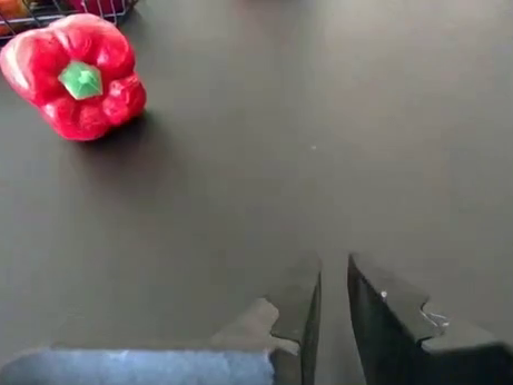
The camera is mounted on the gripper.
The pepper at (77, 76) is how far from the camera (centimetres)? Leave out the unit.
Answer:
17.6
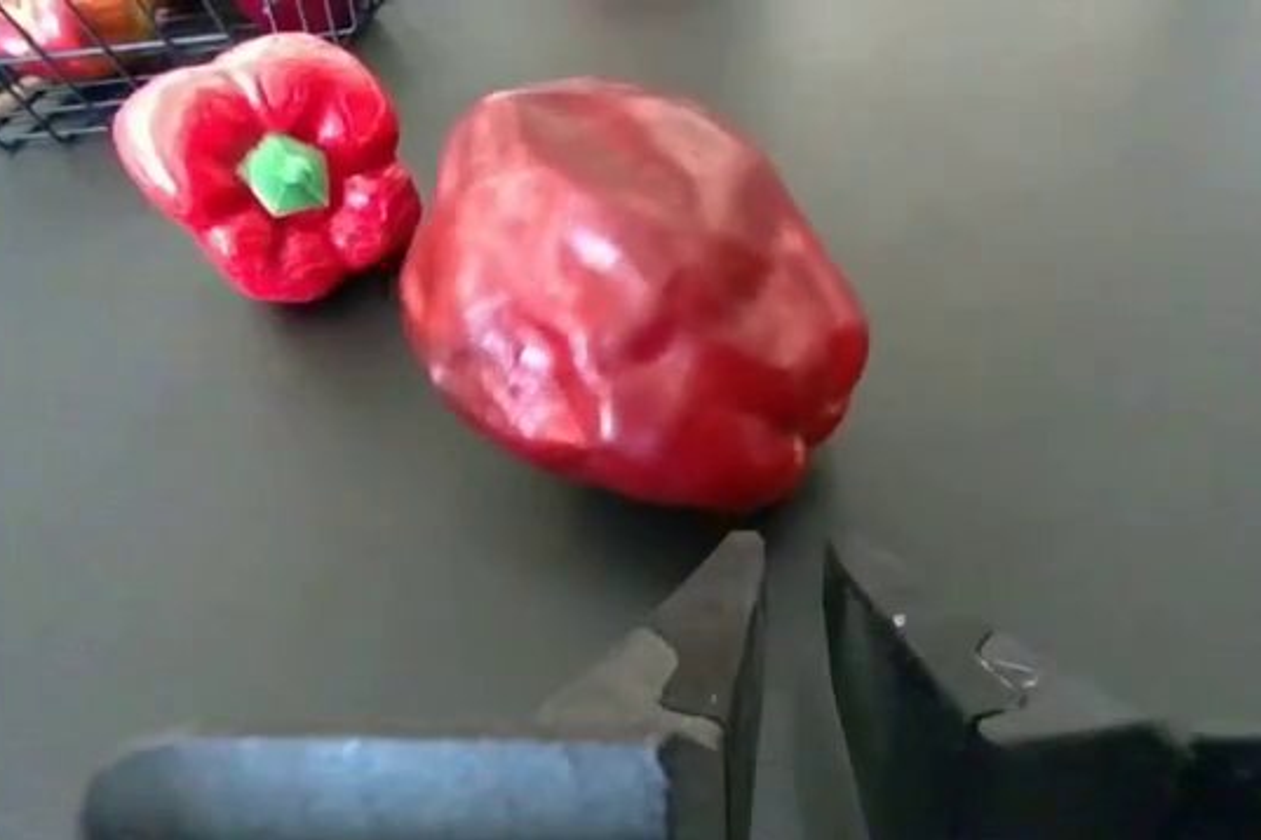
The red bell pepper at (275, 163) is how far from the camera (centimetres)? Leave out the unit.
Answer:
17.6
